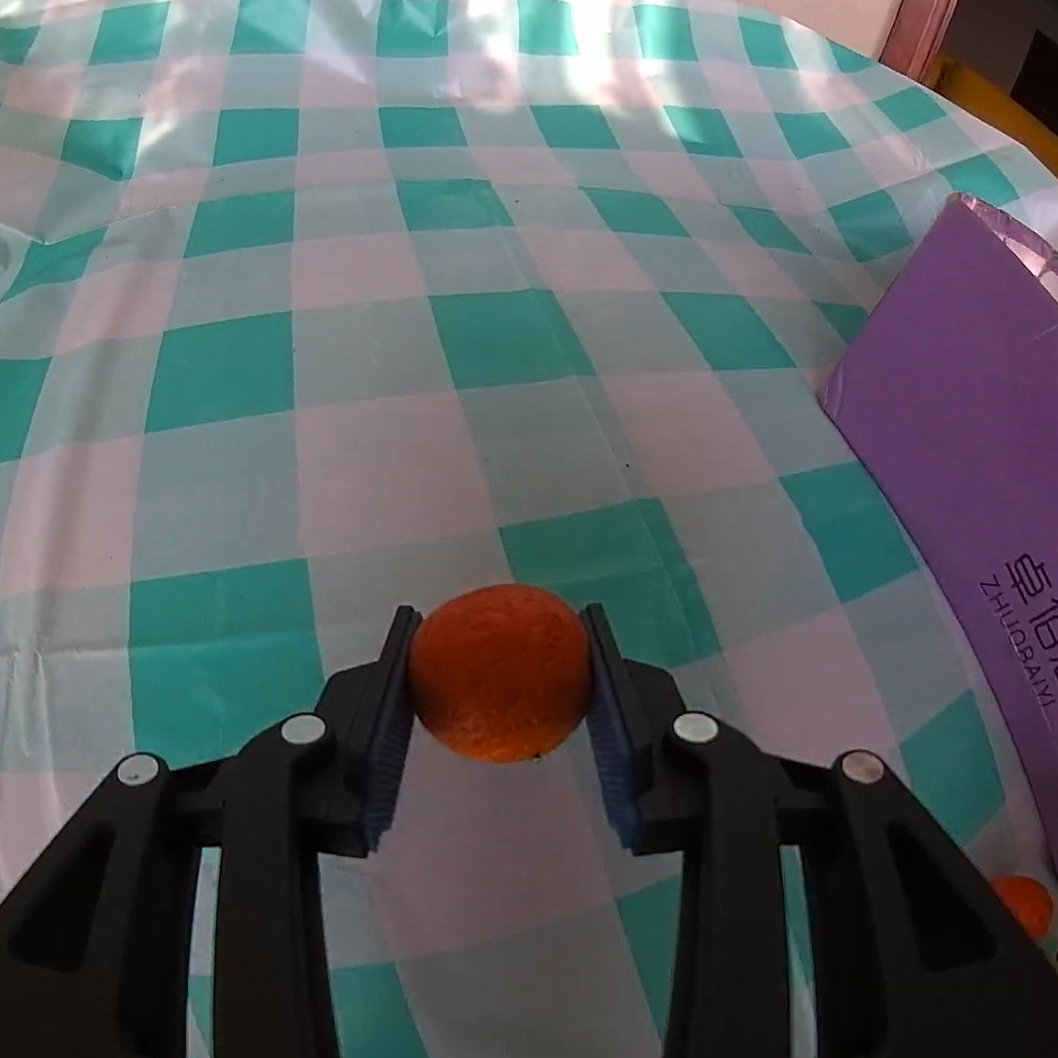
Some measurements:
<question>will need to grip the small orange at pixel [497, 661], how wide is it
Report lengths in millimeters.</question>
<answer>about 33 millimeters</answer>
